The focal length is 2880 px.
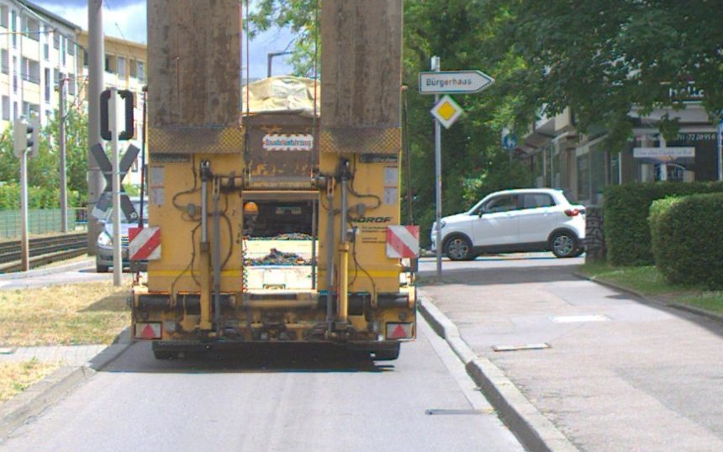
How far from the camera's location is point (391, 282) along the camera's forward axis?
2492 centimetres

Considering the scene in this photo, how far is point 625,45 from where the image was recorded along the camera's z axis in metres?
55.8

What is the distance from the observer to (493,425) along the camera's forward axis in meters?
19.6

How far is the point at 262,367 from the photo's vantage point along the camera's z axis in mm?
26353

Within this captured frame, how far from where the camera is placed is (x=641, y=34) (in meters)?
50.1

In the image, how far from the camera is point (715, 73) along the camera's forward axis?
5693 cm

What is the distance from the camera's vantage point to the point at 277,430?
749 inches

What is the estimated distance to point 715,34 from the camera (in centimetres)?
4935
